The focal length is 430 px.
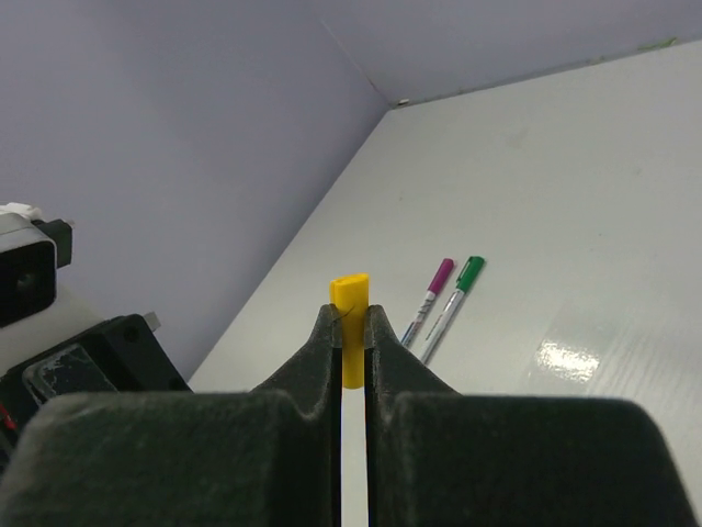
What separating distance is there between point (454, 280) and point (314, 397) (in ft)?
1.296

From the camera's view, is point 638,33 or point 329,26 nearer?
point 638,33

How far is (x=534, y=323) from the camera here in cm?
36.0

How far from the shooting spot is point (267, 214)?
31.37 inches

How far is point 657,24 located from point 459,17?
0.817 ft

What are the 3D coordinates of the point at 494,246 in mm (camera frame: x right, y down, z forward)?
(140, -23, 444)

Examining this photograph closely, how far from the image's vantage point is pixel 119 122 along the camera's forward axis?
647 millimetres

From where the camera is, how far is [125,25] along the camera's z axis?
0.628 metres

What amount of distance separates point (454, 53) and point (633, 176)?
39.7cm

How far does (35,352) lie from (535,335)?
33.2cm

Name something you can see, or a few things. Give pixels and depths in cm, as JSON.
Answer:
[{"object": "purple pen", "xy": [430, 294], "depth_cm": 45.3}]

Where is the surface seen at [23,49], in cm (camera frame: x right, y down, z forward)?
(-45.0, -29.5, 57.3)

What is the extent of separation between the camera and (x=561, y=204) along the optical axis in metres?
0.417

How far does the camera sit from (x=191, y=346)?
0.767 m

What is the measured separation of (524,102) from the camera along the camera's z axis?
0.561 metres

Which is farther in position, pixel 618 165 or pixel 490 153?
pixel 490 153

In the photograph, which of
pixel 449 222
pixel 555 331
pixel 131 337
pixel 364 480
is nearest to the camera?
pixel 131 337

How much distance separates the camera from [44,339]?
190 mm
